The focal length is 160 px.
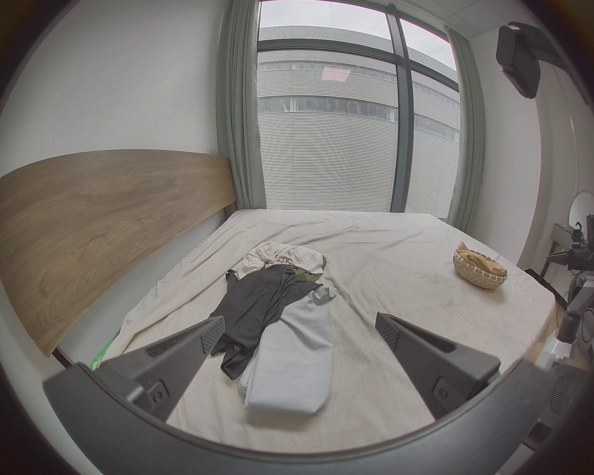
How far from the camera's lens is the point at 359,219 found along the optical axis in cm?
116.8

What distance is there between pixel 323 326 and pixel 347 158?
1442 mm

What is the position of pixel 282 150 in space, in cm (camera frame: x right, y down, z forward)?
(-12.4, -79.0, 133.6)

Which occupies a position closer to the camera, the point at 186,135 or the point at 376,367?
the point at 376,367

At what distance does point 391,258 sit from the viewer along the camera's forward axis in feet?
2.130

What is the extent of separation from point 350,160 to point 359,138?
0.230 metres

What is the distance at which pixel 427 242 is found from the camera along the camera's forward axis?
78.6cm

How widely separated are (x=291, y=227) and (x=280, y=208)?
58.7cm

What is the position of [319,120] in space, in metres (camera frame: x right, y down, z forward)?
(0.211, -1.047, 1.229)

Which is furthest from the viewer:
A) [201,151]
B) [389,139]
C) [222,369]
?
[389,139]

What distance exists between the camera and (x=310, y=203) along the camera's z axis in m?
1.503

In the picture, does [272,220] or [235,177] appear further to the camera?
[235,177]

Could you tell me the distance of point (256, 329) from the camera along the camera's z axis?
322 mm

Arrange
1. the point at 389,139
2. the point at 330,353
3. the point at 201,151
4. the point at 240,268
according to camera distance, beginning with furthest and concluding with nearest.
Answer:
the point at 389,139, the point at 201,151, the point at 240,268, the point at 330,353

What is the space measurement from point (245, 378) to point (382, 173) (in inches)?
69.33

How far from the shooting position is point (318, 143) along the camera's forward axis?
130.9cm

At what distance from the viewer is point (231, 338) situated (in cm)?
28.4

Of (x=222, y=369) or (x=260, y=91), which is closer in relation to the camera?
(x=222, y=369)

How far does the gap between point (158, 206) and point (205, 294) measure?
0.416 m

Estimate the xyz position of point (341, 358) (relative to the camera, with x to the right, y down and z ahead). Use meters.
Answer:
(0.099, 0.263, 0.291)

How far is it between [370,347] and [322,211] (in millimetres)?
1179

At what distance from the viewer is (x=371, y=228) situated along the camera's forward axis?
0.981 m

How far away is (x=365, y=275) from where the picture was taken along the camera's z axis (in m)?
0.562
